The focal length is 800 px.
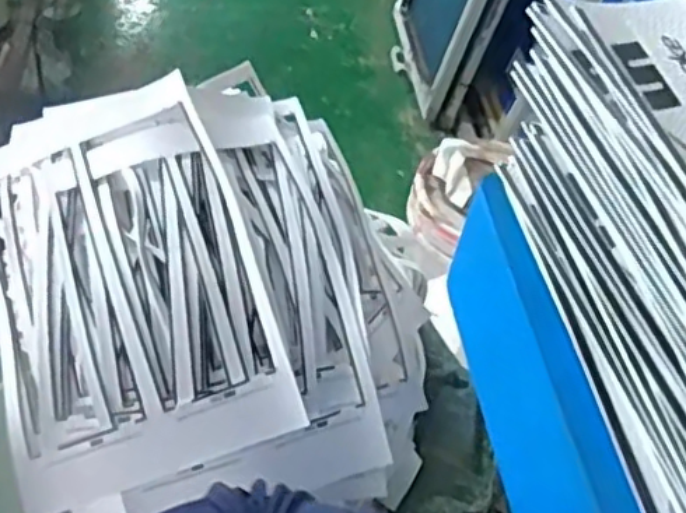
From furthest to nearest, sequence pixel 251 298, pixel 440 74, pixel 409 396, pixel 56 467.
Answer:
pixel 440 74 → pixel 409 396 → pixel 251 298 → pixel 56 467

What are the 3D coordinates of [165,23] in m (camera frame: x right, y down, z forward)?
(-0.563, -0.743, 2.478)

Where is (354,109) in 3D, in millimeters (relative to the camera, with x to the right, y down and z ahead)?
(33, -417, 2255)

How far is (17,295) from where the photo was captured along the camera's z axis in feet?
2.35

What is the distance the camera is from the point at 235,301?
0.71 metres

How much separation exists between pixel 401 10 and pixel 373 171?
2.133ft

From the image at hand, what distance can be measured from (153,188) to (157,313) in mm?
119

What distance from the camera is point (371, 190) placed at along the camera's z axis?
2182 millimetres

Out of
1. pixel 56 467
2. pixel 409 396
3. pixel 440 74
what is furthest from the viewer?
pixel 440 74

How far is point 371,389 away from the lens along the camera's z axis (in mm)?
733

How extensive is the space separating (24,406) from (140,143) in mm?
255

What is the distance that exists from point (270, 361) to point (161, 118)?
0.824 ft

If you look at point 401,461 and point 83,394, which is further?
point 401,461

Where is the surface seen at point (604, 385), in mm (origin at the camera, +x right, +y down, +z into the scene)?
(126, 62, 401)

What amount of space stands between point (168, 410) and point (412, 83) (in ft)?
5.91

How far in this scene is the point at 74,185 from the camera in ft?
2.39

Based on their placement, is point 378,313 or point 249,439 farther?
point 378,313

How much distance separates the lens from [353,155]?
7.178 ft

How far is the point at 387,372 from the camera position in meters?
0.78

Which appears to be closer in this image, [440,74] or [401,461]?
[401,461]

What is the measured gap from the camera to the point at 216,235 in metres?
0.72

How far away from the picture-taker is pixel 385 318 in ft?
2.58

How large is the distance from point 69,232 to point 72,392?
14.1cm
